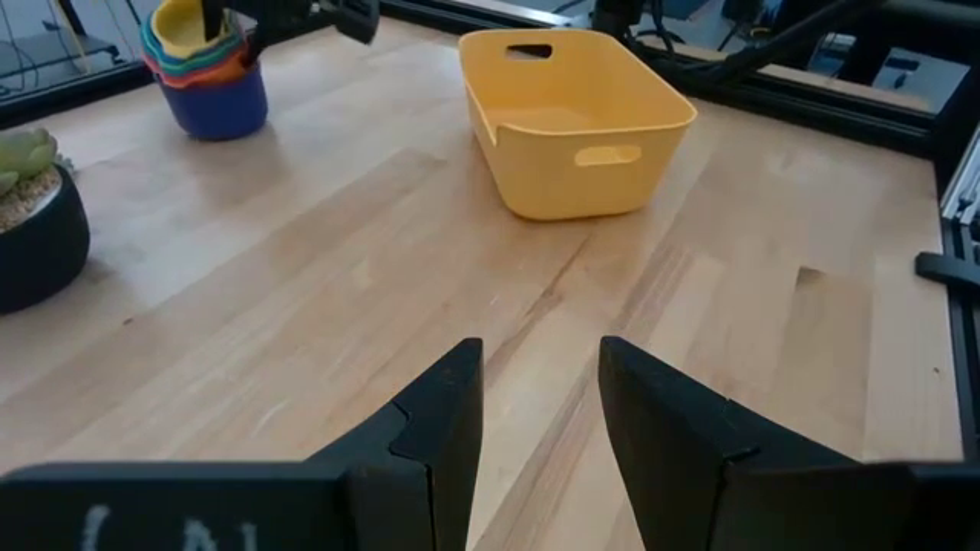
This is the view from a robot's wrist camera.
Operator: Suppose a cable pulls the plant near <28, 147> and the blue cup near <222, 109> toward the lens at the same speed. Does the plant near <28, 147> arrive first?
Robot: yes
Operator: If a curtain were drawn across the photo starting from the left edge, would the plant near <28, 147> be hidden before the centre is?
Robot: yes
Operator: If I exchange the positions of the plant near <28, 147> and the blue cup near <222, 109>, which way does the plant near <28, 147> travel in this photo, right or left?
Robot: right
Operator: Compared with the spot now at the image centre, does the blue cup near <222, 109> slip out of the picture later or earlier when the camera turns right?
Robot: earlier
Operator: Would the plant near <28, 147> need a longer hook than the blue cup near <222, 109> to pull it in to the camera?
Robot: no
